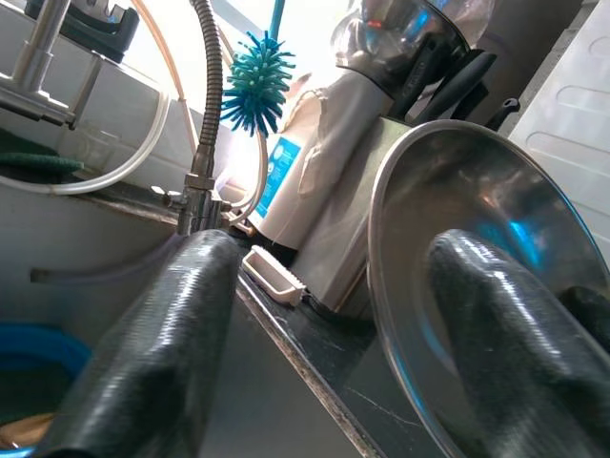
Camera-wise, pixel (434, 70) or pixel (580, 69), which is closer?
Pixel (434, 70)
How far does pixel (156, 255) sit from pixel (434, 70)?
~39.1 centimeters
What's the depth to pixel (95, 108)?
~40.4 centimeters
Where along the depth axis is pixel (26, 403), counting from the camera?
~37.2 centimeters
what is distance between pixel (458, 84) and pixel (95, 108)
~38.3 centimeters
